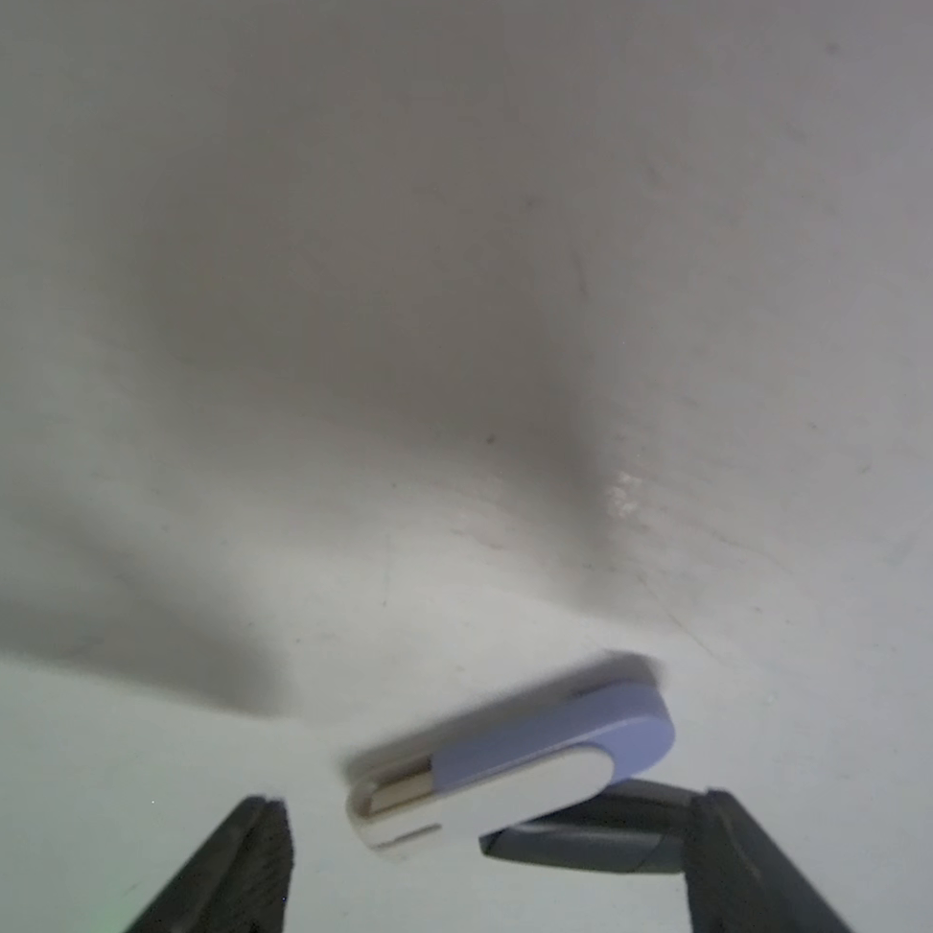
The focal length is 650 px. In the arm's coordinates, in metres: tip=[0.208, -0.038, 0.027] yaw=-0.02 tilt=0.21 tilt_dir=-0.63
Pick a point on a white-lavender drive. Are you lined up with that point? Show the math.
White-lavender drive: pixel (509, 770)
Spot straight below the gripper: (476, 703)
Offset right in the picture ≈ 0.005 m
Offset up in the picture ≈ -0.010 m
Picture right, in the arm's axes = (cos(yaw), sin(yaw)) = (cos(-0.02), sin(-0.02)) = (1.000, -0.020)
Picture up, in the arm's axes = (-sin(yaw), cos(yaw)) = (0.020, 1.000)
Move = offset right · picture right + offset up · picture up = 0.005 · (1.000, -0.020) + (-0.010) · (0.020, 1.000) = (0.005, -0.010) m
New position = tip + move = (0.208, -0.038) + (0.005, -0.010) = (0.213, -0.048) m
Distance to move = √(0.005² + (-0.010)²) = 0.011 m
Lined up (within 0.02 m)? 0.011 < 0.02, so yes
